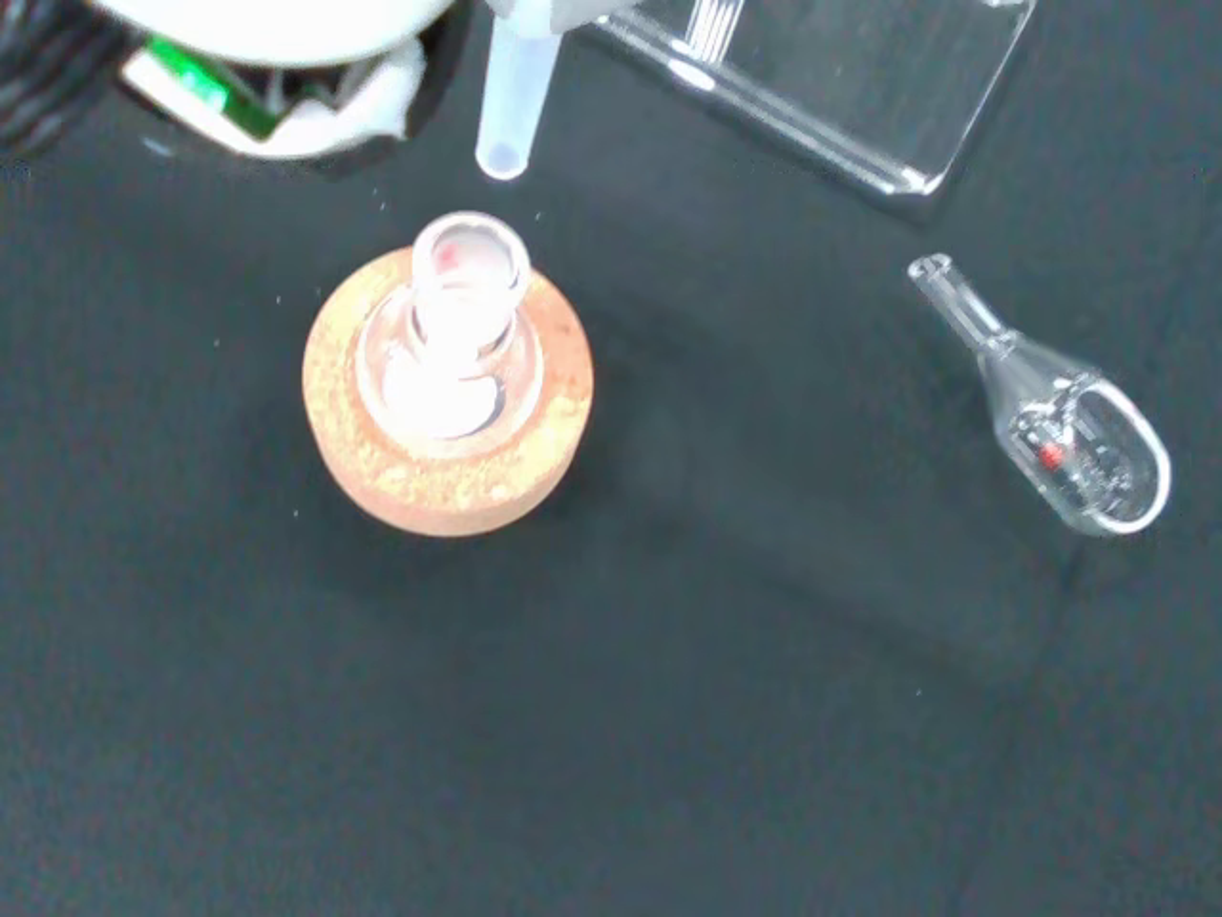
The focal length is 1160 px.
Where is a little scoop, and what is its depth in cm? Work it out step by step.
Pixel: (1072, 430)
Opposite edges: (924, 258), (1150, 522)
Apparent size = sqrt((1150 - 924)^2 + (522 - 258)^2) = 348 px
True size ≈ 10.7 cm
Distance = focal length * true size / apparent size = 1160 * 10.7 / 348 = 35.7 cm
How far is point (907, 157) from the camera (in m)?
0.399
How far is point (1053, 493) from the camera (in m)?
0.368
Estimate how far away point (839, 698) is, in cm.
34.1
